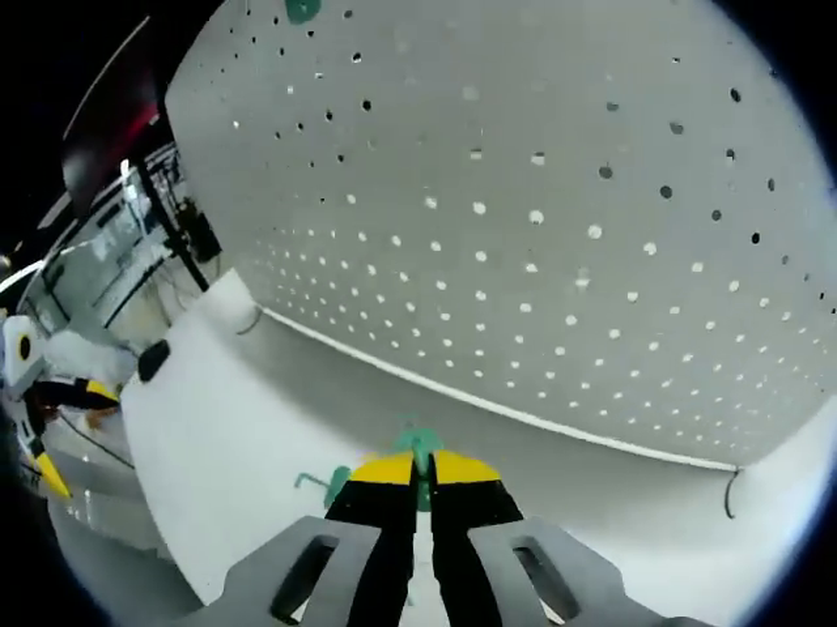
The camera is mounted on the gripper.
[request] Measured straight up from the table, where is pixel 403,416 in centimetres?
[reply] Approx. 0.0 cm
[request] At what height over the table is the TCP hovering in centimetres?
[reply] Approx. 10.1 cm
